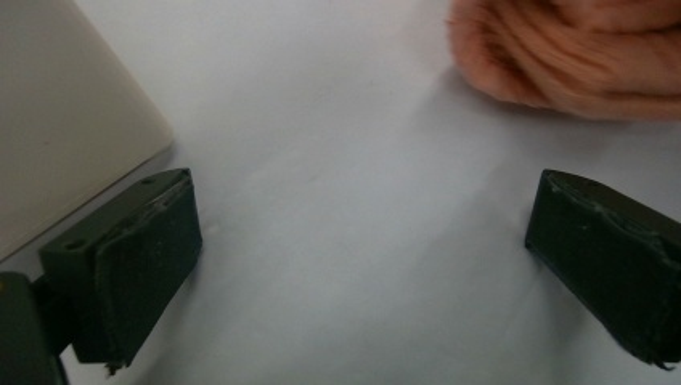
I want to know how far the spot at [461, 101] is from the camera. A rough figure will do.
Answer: about 12 centimetres
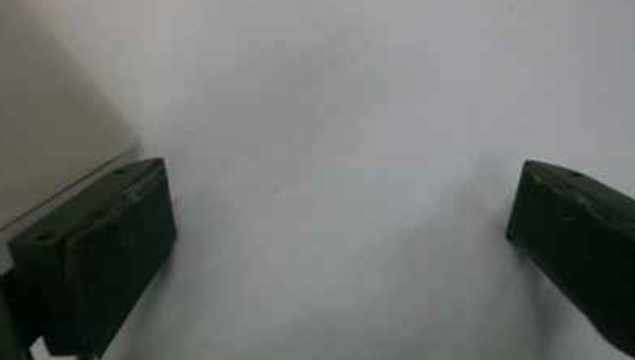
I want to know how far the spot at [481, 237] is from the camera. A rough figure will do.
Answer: about 10 centimetres
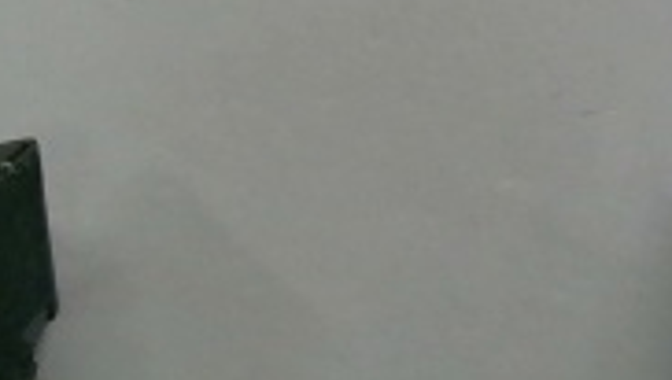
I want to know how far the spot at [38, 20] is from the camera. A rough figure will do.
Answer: about 12 centimetres
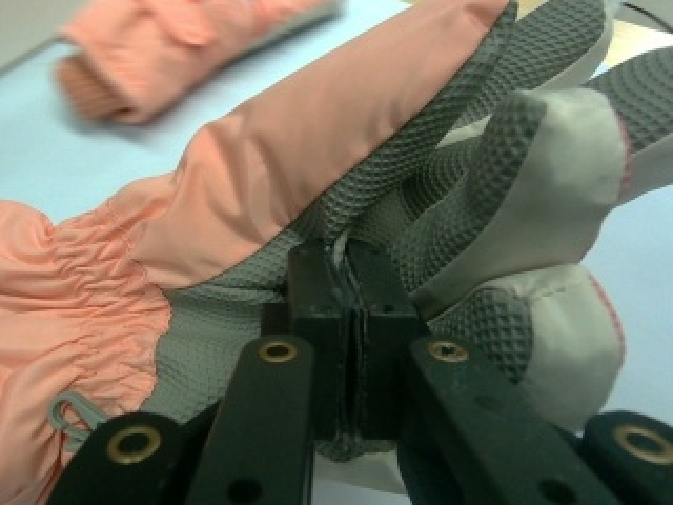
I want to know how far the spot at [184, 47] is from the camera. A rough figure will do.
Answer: about 26 centimetres
